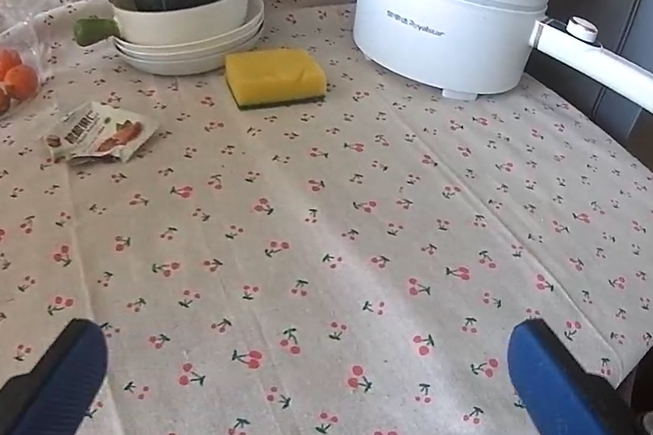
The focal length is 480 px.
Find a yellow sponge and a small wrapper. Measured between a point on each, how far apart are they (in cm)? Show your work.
Yellow sponge: pixel (263, 78), depth ~ 42.9 cm
Small wrapper: pixel (94, 130), depth ~ 39.1 cm
Difference across the image ~ 15.5 cm
Depth difference = 42.9 - 39.1 = 3.8 cm
Total distance = sqrt(difference across the image**2 + depth difference**2) = sqrt(15.5**2 + 3.8**2) = 16.0 cm
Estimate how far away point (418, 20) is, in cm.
45.2
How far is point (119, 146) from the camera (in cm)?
37.5
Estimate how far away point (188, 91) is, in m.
0.463
